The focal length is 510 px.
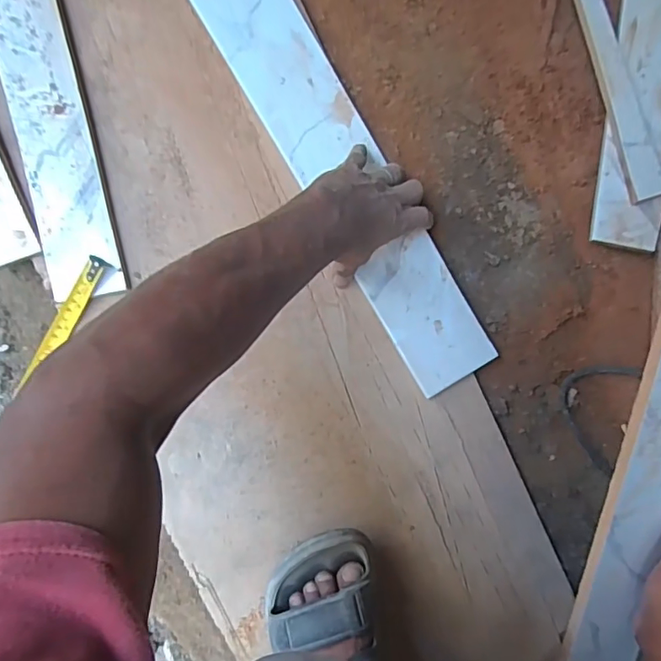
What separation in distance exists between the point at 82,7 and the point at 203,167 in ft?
0.59

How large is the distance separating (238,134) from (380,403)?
0.30 meters

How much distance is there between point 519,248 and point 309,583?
1.327ft

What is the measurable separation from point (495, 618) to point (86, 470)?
470 millimetres

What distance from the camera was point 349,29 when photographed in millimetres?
572

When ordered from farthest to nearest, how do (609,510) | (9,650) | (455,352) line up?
(455,352) > (609,510) > (9,650)

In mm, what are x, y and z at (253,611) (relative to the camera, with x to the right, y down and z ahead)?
(-76, 285, 491)

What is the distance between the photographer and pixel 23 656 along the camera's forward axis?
0.16 m

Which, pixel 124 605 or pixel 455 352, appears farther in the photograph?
pixel 455 352

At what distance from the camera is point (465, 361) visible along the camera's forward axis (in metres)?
0.51

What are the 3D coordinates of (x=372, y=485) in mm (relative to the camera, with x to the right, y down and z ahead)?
(44, 160, 505)

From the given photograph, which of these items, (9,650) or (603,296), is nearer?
(9,650)

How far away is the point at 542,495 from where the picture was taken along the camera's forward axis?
528mm

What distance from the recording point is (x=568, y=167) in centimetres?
53.9

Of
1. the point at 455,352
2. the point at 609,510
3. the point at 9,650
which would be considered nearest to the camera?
the point at 9,650

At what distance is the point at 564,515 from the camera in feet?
1.72

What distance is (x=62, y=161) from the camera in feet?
1.75

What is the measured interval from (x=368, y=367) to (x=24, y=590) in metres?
0.38

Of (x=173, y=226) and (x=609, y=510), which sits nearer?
(x=609, y=510)

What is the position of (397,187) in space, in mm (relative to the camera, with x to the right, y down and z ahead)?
(64, -125, 481)

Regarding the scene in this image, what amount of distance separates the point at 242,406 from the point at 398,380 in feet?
0.52

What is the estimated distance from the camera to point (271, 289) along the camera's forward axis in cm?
34.2

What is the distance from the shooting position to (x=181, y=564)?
19.77 inches
